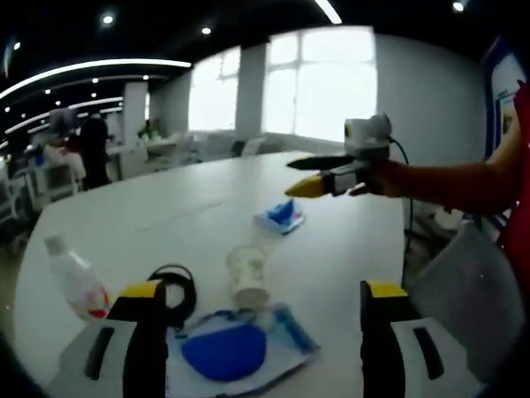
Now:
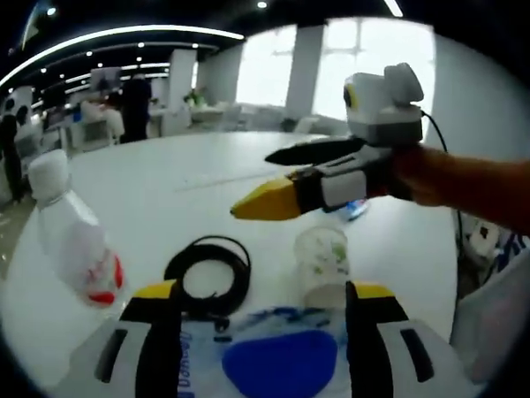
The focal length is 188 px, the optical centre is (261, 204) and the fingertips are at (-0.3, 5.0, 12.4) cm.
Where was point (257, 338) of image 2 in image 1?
[206, 333]
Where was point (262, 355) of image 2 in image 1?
[209, 344]
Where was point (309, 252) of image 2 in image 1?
[233, 268]
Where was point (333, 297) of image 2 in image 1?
[256, 299]
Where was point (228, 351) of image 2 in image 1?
[185, 344]
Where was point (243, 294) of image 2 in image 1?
[193, 304]
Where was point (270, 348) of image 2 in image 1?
[214, 339]
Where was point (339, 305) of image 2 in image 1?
[265, 305]
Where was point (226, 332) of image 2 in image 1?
[182, 332]
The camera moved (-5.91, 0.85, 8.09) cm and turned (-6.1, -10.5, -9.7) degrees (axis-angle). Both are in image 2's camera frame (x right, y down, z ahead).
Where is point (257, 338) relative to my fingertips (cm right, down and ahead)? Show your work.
Match in image 1: (206, 333)
Lens distortion: too large to triangulate
Estimated depth ≈ 14.9 cm
Right of the camera ≈ -0.4 cm
Down from the camera ≈ 13.0 cm
Offset = (right, down, depth) − fingertips = (-0.4, 13.0, 14.9) − (-0.3, 5.0, 12.4) = (-0.1, 8.0, 2.5) cm
Between the fingers? no
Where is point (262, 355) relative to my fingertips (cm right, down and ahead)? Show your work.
Match in image 1: (209, 344)
Lens distortion: significant, but it mostly cancels in the depth
Without the rotation = (209, 344) rotated by (6.1, 10.5, 9.7) degrees = (228, 304)
Shift in y = 304 − 355 = -51 px
Pixels from centre = 304 − 204 = 100 px
Depth = (focal length × move down − pixels from centre × move ahead) ÷ shift = (188 × 0.85 − 100 × 8.09) ÷ (-51) = (159.8 − 809) ÷ (-51) = -649.2 ÷ (-51) = 12.7 cm
Right of the camera ≈ 0.1 cm
Down from the camera ≈ 13.4 cm
Offset = (right, down, depth) − fingertips = (0.1, 13.4, 12.7) − (-0.3, 5.0, 12.4) = (0.4, 8.4, 0.3) cm
Between the fingers? no
